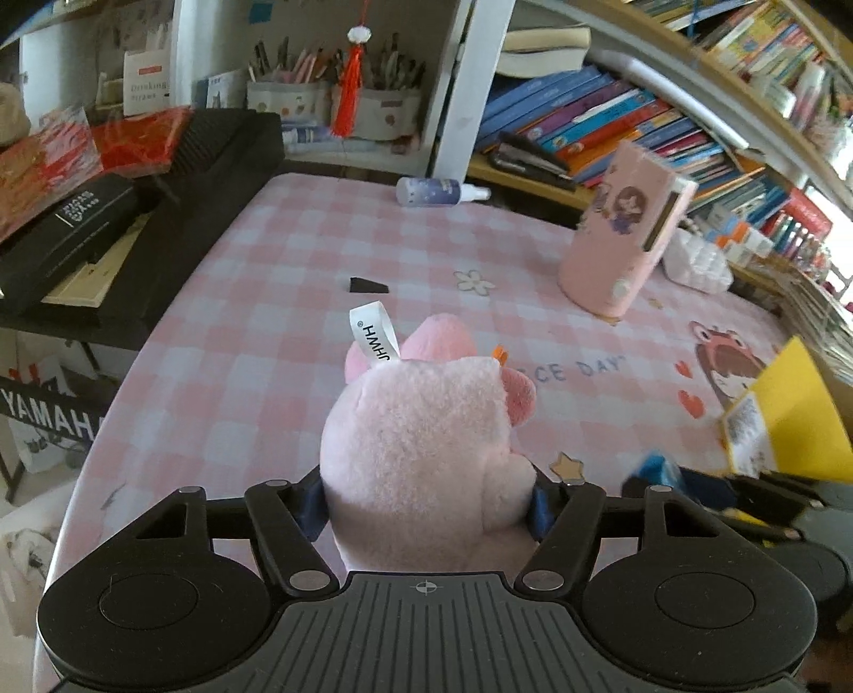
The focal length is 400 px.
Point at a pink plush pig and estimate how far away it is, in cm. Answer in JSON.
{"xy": [426, 443], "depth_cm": 10.5}
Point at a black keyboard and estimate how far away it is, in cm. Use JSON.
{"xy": [176, 212], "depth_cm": 27.9}
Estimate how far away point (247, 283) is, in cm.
28.7
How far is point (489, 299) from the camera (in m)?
0.335
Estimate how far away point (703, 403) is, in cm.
31.6
